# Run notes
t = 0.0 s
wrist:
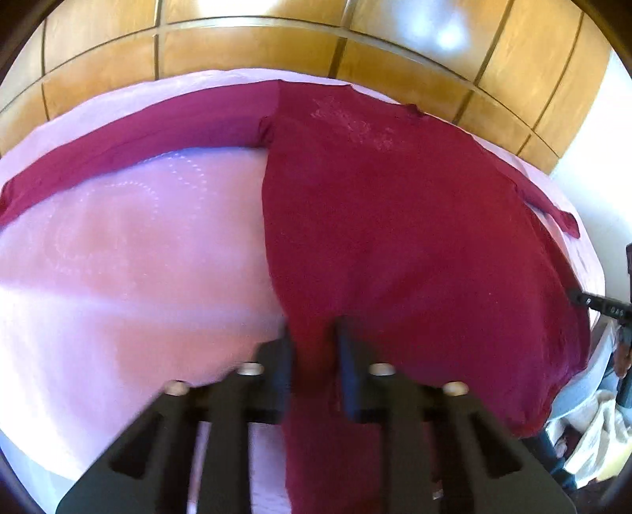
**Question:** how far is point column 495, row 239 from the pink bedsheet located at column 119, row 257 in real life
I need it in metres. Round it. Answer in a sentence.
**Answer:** Measured in 3D, the distance from the pink bedsheet located at column 119, row 257 to point column 495, row 239 is 0.31 meters.

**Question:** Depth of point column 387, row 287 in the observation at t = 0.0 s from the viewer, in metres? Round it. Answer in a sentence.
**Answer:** From the look of it, point column 387, row 287 in the observation at t = 0.0 s is 0.14 meters from the camera.

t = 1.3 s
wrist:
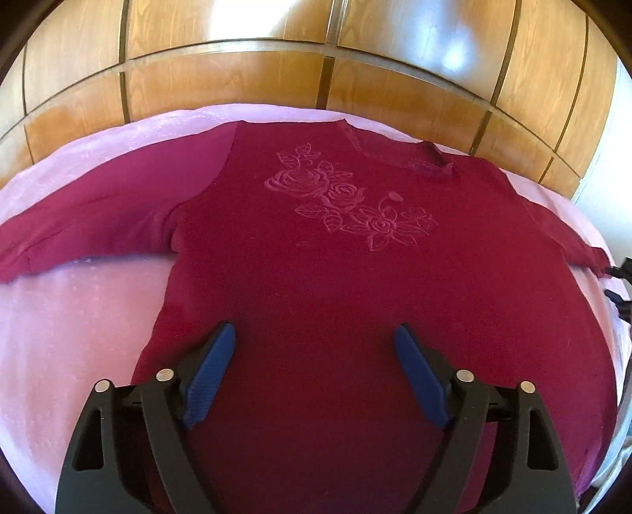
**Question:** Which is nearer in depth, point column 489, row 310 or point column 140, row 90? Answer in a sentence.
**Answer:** For point column 489, row 310 versus point column 140, row 90, closer to the camera is point column 489, row 310.

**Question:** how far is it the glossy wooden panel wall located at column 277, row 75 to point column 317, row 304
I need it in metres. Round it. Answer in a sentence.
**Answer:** The glossy wooden panel wall located at column 277, row 75 and point column 317, row 304 are 0.38 meters apart.

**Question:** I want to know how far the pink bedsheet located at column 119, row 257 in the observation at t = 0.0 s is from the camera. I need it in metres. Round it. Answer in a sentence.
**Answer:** The scene depth at the pink bedsheet located at column 119, row 257 in the observation at t = 0.0 s is 0.11 meters.

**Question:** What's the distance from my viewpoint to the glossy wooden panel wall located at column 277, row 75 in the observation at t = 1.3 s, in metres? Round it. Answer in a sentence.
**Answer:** The photo places the glossy wooden panel wall located at column 277, row 75 in the observation at t = 1.3 s at a depth of 0.31 meters.

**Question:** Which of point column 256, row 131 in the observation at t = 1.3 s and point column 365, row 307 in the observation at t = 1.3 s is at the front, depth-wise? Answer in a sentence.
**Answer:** Between point column 256, row 131 in the observation at t = 1.3 s and point column 365, row 307 in the observation at t = 1.3 s, the lens is nearest to point column 365, row 307 in the observation at t = 1.3 s.

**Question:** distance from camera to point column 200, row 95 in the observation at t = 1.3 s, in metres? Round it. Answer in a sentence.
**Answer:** Point column 200, row 95 in the observation at t = 1.3 s appears at a camera distance of 0.31 meters.

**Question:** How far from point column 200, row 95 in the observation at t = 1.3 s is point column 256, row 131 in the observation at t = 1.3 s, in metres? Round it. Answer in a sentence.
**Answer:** Measured point to point, point column 256, row 131 in the observation at t = 1.3 s and point column 200, row 95 in the observation at t = 1.3 s are 0.23 meters apart.

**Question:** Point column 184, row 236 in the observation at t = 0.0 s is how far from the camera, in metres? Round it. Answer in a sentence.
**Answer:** The range from the camera to point column 184, row 236 in the observation at t = 0.0 s is 0.13 meters.

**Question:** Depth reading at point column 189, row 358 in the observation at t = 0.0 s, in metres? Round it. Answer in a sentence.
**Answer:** In camera coordinates, point column 189, row 358 in the observation at t = 0.0 s has a depth of 0.10 meters.

